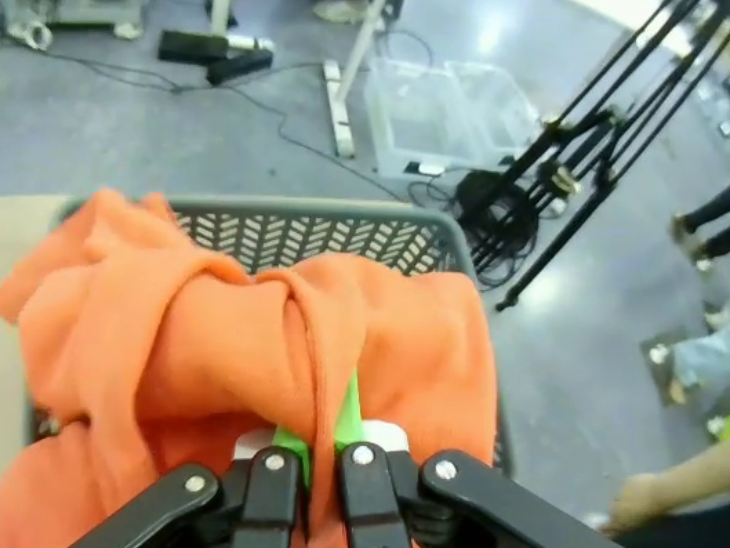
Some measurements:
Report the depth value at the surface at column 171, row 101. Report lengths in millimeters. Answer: Looks like 1663 millimeters.
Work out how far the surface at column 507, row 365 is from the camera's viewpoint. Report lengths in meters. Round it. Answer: 1.58 meters, roughly.
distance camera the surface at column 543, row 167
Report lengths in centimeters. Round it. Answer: About 107 centimeters.
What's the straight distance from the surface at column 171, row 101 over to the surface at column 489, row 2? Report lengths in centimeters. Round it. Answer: Looks like 223 centimeters.
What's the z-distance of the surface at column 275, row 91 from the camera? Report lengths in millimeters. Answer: Approximately 1848 millimeters.
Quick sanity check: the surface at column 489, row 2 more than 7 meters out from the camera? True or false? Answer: False.
